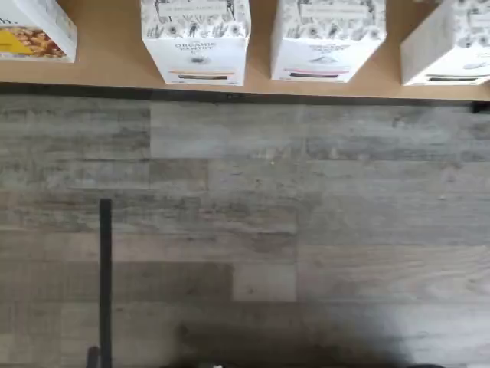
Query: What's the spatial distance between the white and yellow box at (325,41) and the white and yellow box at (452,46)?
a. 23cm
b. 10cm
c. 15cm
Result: c
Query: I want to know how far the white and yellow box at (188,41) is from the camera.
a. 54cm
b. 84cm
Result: a
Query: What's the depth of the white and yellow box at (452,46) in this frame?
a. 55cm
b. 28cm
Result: a
